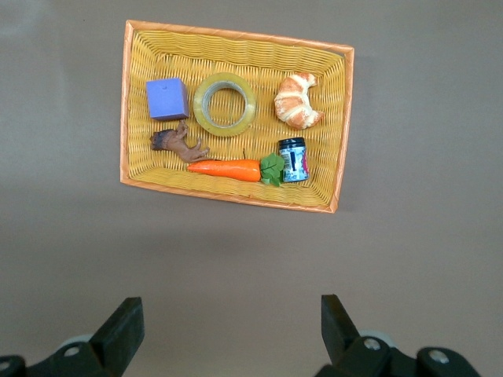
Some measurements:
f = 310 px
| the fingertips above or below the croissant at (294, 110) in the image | Below |
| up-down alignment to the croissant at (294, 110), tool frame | Up 15.6 cm |
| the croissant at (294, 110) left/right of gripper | Right |
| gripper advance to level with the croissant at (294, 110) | 39.6 cm |
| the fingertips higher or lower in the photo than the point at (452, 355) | Higher |
